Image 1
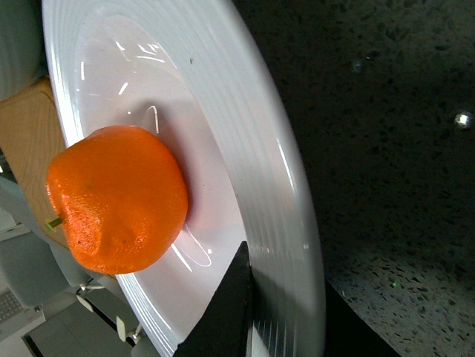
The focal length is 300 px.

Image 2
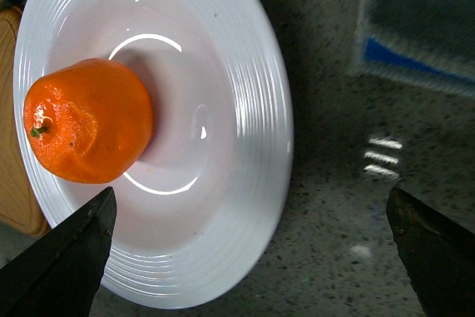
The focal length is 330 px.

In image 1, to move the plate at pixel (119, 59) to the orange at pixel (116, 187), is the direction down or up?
Down

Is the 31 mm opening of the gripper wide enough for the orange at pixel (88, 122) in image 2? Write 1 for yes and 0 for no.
0

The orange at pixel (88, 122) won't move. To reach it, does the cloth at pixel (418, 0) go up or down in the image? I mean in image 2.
Down

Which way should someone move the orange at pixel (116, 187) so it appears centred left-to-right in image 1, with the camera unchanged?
Right

